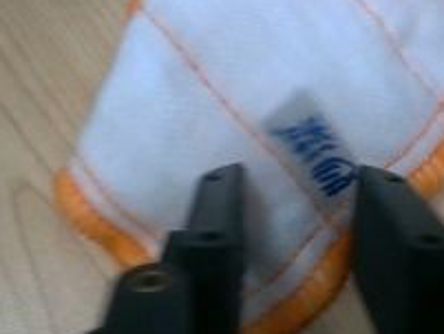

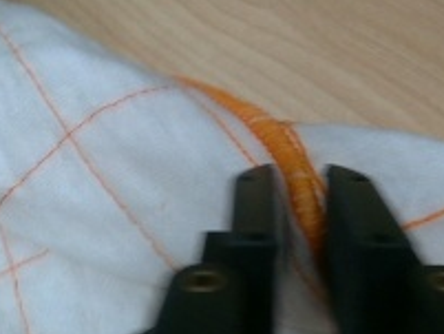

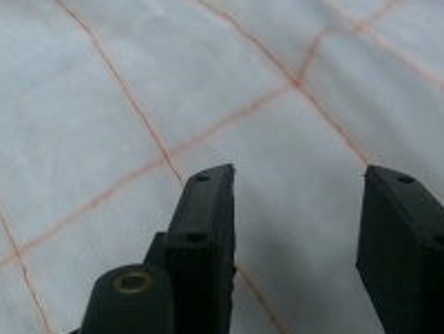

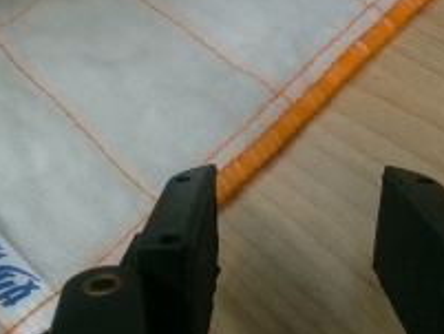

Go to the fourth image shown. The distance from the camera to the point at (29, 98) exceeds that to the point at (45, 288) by 1.2in.
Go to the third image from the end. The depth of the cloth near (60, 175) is 4.8in.
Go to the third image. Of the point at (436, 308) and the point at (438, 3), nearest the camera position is the point at (436, 308).
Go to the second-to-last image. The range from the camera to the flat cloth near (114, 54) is 6.1in.
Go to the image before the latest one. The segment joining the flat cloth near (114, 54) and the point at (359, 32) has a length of 3.1in.
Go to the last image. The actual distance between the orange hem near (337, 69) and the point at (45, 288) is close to 4.0in.
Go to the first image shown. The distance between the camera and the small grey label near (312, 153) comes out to 4.0in.
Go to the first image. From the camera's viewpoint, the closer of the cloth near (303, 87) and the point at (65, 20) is the cloth near (303, 87).
